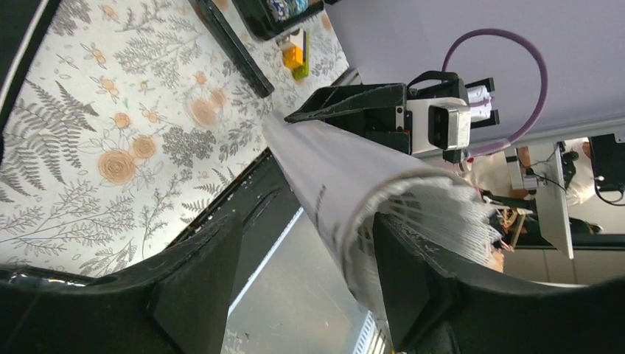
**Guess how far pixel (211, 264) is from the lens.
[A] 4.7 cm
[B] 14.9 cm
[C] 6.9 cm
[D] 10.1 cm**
D

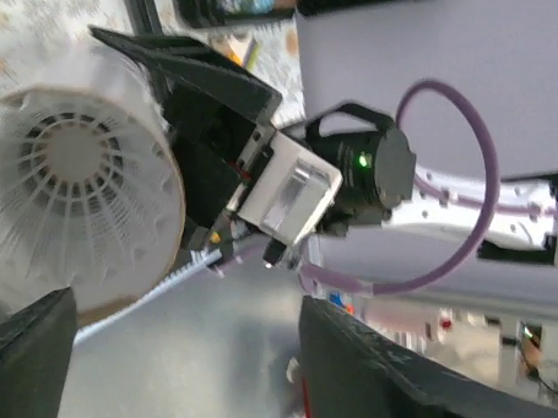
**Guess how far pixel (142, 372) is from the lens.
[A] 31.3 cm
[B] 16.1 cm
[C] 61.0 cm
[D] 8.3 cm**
C

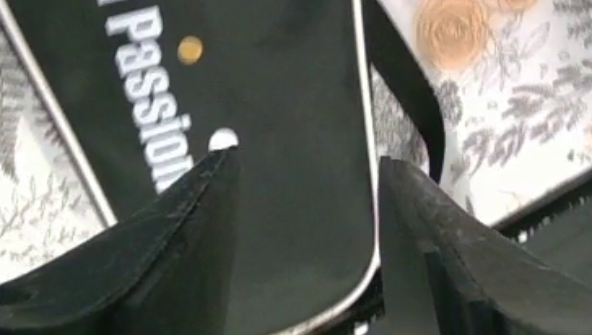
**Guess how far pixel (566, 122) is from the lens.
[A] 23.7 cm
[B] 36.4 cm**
B

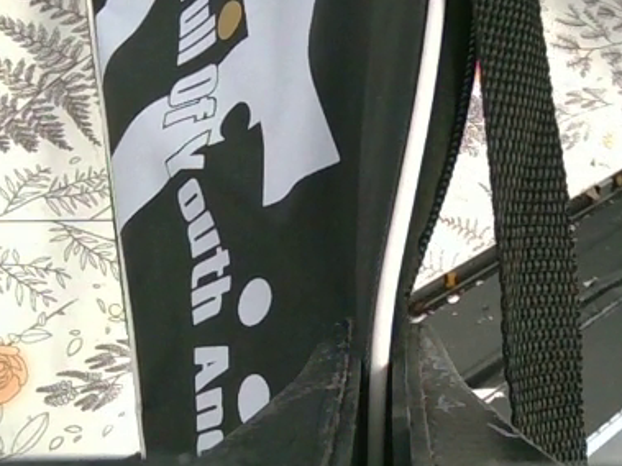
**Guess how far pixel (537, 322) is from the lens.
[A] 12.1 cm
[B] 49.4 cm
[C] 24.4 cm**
A

